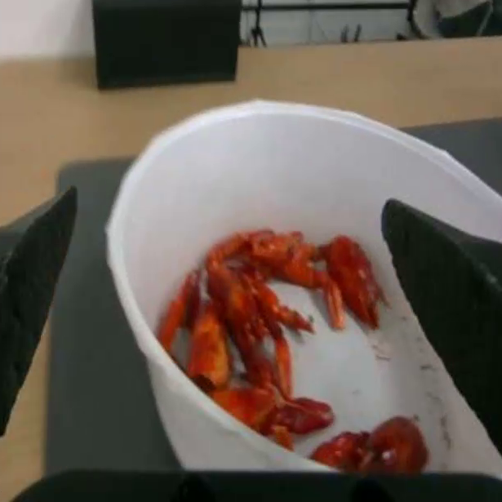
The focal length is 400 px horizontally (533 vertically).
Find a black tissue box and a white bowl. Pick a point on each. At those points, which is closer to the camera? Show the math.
Black tissue box: pixel (157, 37), depth ≈ 53.5 cm
White bowl: pixel (316, 171), depth ≈ 31.2 cm
Comparison: 31.2 < 53.5
Answer: white bowl
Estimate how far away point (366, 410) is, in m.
0.241
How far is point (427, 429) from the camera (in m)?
0.233
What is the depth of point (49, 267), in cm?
11.1
